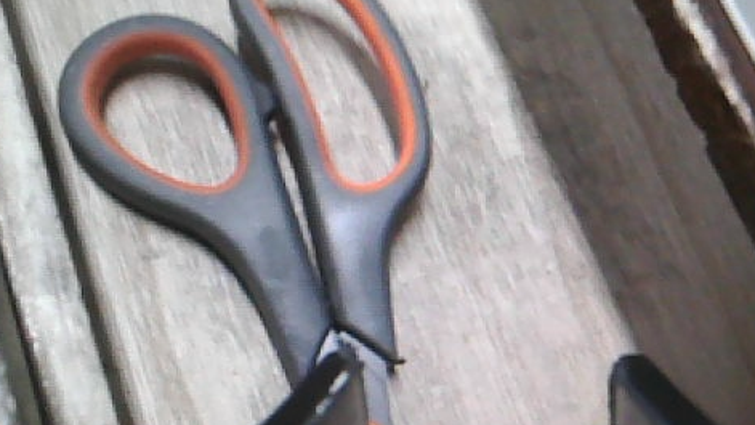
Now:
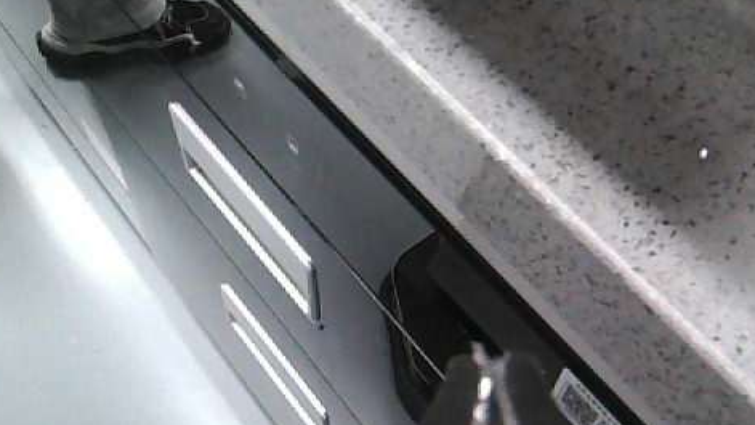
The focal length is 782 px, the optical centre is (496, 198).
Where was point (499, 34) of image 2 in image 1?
out of view
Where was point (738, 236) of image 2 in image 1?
out of view
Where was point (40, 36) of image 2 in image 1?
out of view
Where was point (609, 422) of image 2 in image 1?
out of view
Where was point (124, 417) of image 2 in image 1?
out of view
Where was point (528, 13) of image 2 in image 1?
out of view
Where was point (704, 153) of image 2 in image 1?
out of view
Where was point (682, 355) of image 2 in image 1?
out of view
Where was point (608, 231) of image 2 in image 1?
out of view
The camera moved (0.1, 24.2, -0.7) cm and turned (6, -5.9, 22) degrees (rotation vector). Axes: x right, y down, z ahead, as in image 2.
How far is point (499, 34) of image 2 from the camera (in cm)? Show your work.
Same point in image 1: out of view, so can't triangulate
Depth by eye ≈ 24.4 cm
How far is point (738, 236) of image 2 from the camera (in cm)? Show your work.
Same point in image 1: out of view, so can't triangulate
Depth by eye ≈ 20.6 cm
